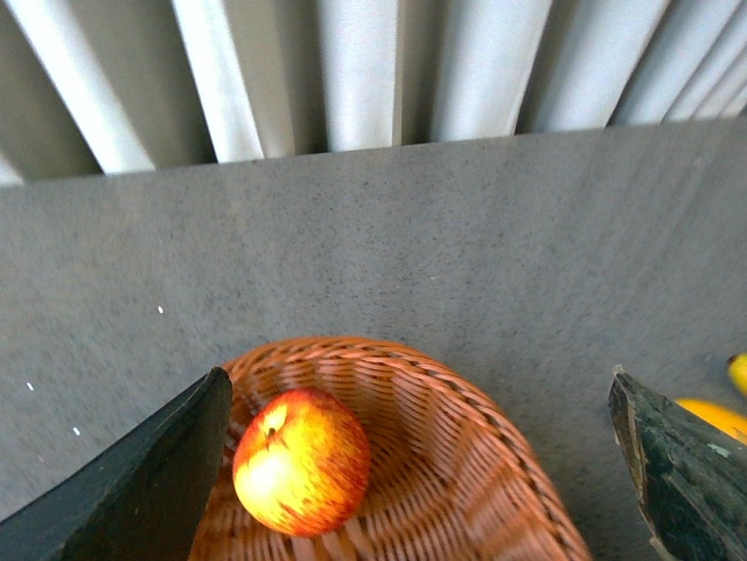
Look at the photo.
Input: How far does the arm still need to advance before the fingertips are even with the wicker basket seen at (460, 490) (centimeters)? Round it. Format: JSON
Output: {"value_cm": 11}
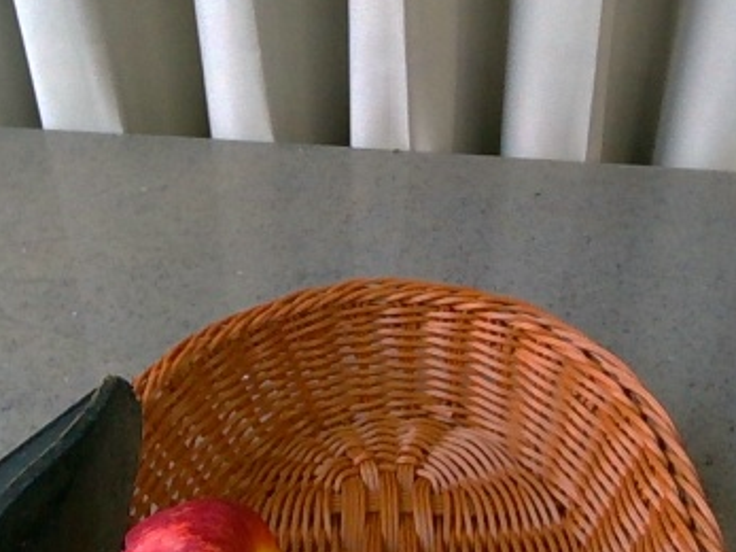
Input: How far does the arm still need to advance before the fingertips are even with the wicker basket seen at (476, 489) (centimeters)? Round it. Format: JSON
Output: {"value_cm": 20}
